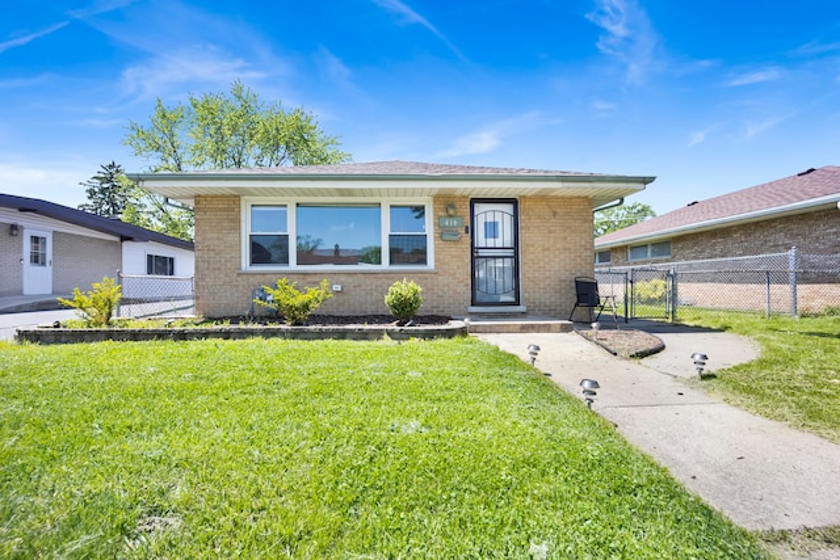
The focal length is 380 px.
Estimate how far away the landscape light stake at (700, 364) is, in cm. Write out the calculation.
Opposite edges: (692, 353), (701, 378)
Real size ≈ 27.7 cm
Apparent size = √((701 − 692)² + (378 − 353)²) = 27 px
Depth = focal length × real size ÷ apparent size = 380 × 27.7 ÷ 27 = 389.9 cm
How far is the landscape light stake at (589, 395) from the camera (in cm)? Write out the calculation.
Opposite edges: (582, 379), (591, 409)
Real size ≈ 24.7 cm
Apparent size = √((591 − 582)² + (409 − 379)²) = 31 px
Depth = focal length × real size ÷ apparent size = 380 × 24.7 ÷ 31 = 302.8 cm
